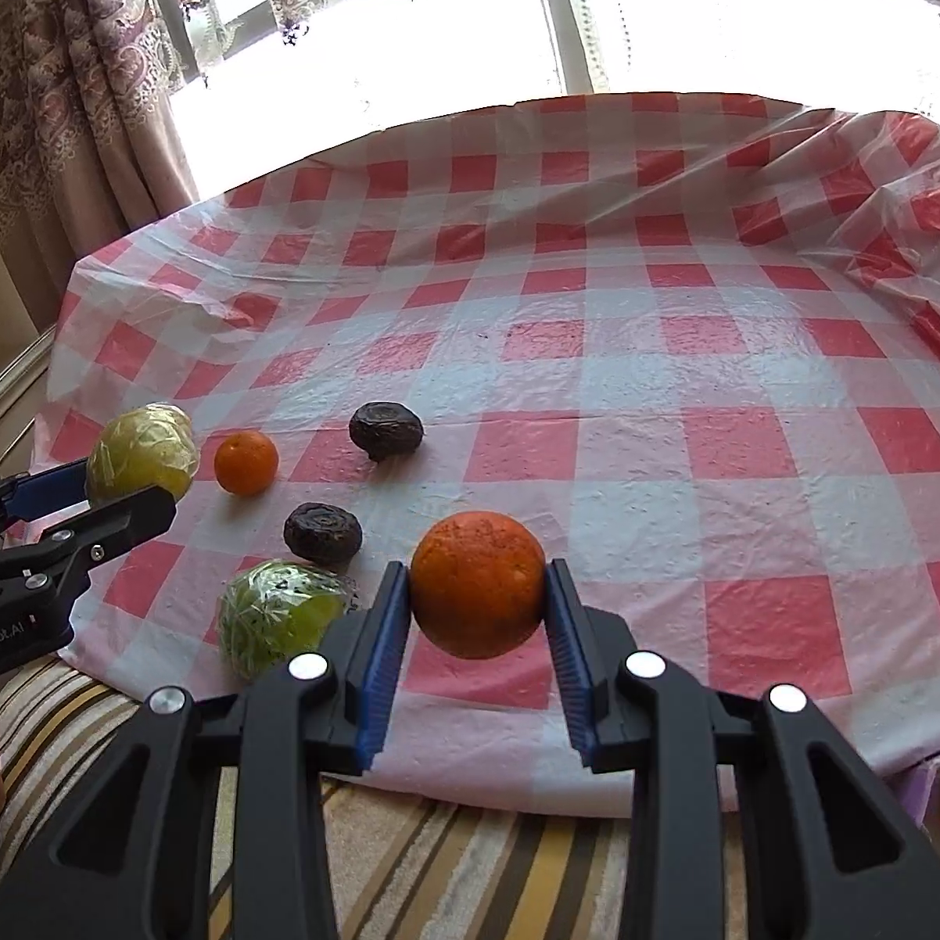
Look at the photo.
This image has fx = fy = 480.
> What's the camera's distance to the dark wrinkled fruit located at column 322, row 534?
approx. 0.203 m
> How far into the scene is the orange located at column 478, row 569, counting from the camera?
approx. 0.109 m
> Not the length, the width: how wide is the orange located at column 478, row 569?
approx. 0.032 m
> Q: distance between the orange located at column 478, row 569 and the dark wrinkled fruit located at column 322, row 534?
approx. 0.117 m
